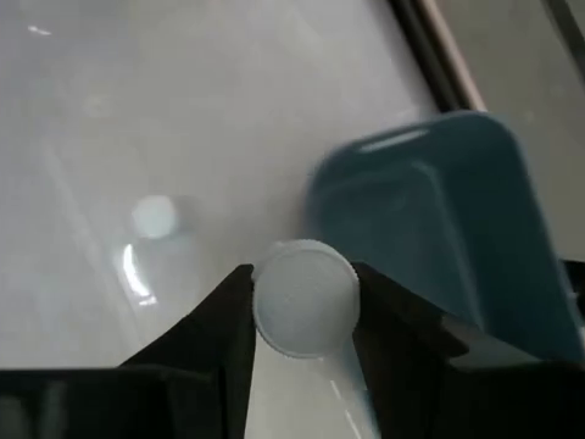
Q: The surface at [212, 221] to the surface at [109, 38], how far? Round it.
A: 16 centimeters
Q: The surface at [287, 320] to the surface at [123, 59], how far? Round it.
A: 28 centimeters
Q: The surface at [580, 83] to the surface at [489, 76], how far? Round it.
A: 32 centimeters
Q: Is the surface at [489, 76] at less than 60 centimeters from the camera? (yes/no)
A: no
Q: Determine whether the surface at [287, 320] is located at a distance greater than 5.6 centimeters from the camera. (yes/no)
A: yes
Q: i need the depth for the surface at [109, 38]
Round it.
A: 30 centimeters
